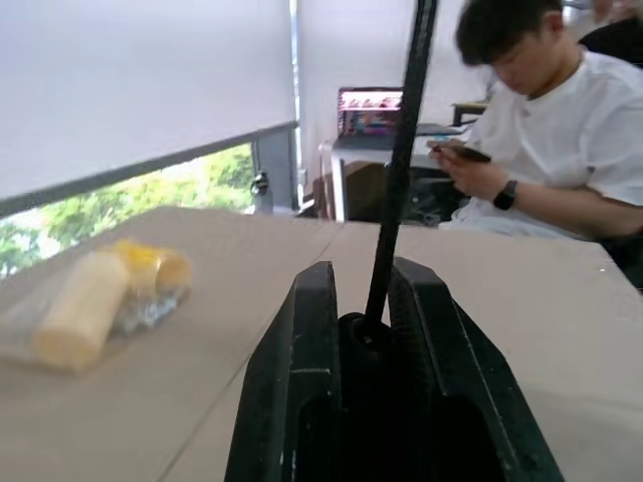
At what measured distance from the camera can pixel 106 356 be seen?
36.8 centimetres

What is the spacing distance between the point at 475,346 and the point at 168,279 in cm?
41.9

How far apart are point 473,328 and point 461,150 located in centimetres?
84.9

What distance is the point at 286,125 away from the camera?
1.508 m

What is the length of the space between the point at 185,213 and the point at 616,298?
0.677m

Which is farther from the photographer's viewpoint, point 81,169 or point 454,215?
point 454,215

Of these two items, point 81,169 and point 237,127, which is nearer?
point 81,169

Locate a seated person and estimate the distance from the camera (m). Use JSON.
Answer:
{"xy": [564, 151], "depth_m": 0.825}

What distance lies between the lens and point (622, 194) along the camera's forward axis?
75.9cm

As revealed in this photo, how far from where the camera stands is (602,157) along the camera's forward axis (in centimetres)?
77.8

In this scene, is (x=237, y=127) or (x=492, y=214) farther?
(x=237, y=127)

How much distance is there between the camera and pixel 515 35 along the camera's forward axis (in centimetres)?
78.9

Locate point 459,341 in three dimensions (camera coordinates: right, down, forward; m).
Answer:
(0.023, 0.016, 0.066)

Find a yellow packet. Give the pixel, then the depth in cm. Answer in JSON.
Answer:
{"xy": [150, 265], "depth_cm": 41.9}

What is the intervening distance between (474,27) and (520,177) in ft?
1.098

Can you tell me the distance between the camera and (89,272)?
377 mm

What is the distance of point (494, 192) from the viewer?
2.643 ft

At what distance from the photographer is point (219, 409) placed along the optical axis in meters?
0.308

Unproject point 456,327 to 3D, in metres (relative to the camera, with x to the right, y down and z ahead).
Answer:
(0.023, 0.015, 0.069)
